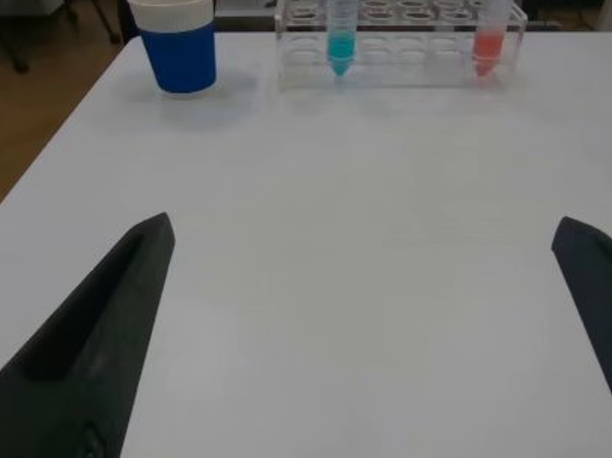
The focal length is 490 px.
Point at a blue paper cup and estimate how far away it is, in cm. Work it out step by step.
Pixel: (178, 51)
Endpoints: (143, 39), (214, 36)
Span in the image = √((214 − 143)² + (39 − 36)²) = 71 px
Real span ≈ 6.4 cm
Distance from the camera = focal length × real span / span in the image = 490 × 6.4 / 71 = 44.2 cm
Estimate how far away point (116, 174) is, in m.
0.389
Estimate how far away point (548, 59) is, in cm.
55.8
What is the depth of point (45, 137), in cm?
182.4
